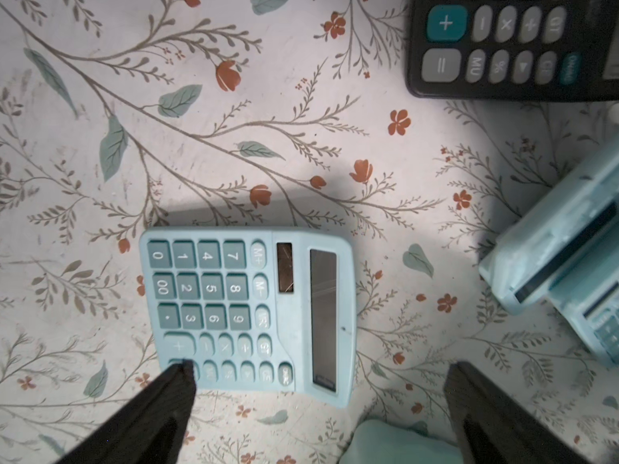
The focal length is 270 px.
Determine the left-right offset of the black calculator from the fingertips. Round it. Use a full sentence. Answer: The left/right displacement of the black calculator relative to the tool tip is 11 centimetres right.
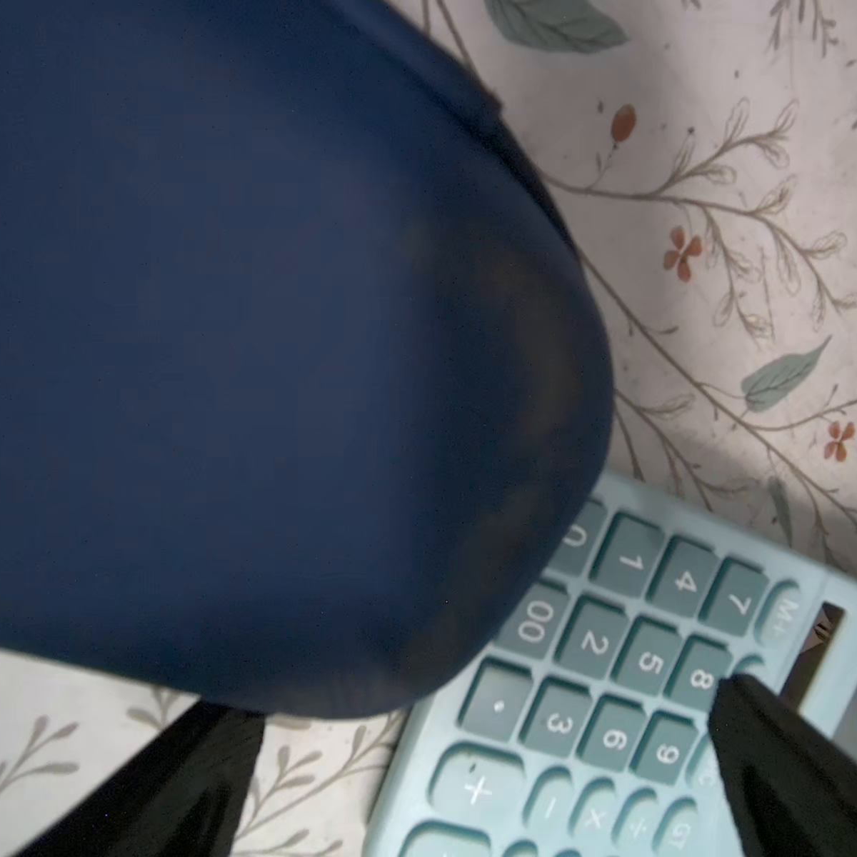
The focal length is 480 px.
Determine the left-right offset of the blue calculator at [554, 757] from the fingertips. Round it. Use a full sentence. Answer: The left/right displacement of the blue calculator at [554, 757] relative to the tool tip is 2 centimetres right.
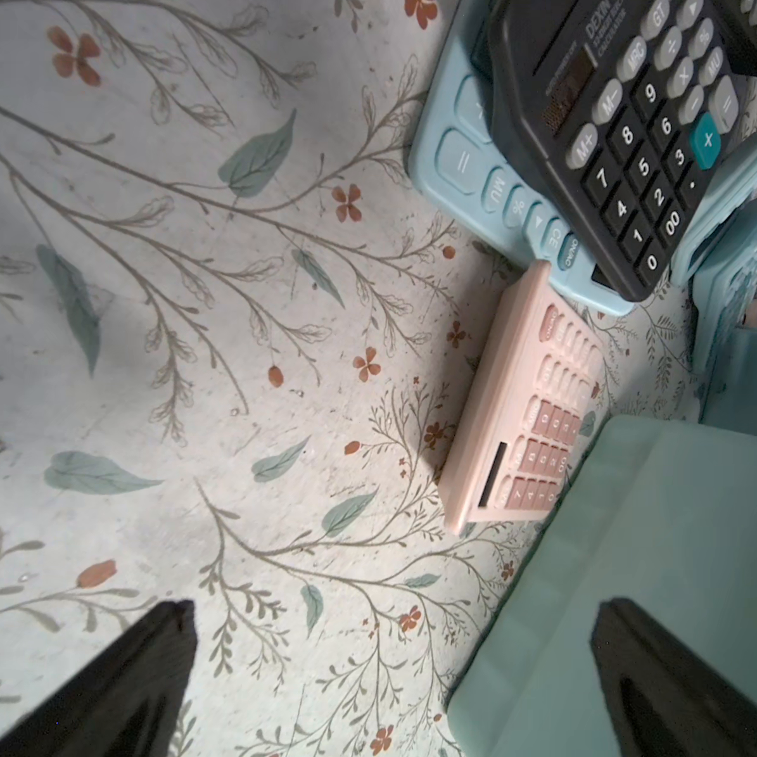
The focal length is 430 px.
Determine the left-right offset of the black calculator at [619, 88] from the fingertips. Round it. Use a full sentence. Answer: The left/right displacement of the black calculator at [619, 88] relative to the tool tip is 9 centimetres right.
